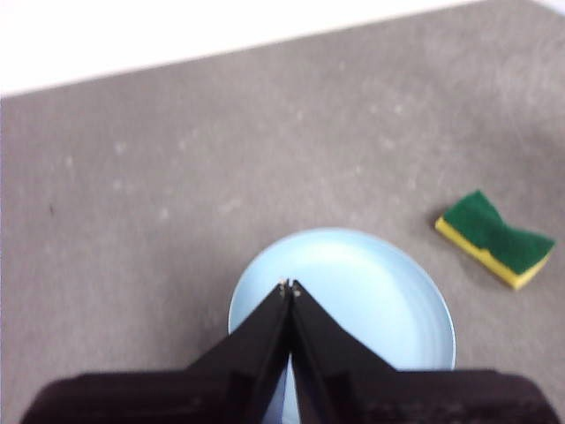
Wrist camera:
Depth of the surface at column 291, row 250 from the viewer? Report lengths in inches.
16.6
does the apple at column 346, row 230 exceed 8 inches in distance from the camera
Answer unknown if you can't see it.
unknown
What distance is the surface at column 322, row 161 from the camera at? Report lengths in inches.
21.5
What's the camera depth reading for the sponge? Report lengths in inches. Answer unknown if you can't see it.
16.5
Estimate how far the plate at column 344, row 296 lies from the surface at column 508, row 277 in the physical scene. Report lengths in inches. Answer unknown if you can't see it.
6.6
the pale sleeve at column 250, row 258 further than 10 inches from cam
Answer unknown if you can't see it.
unknown
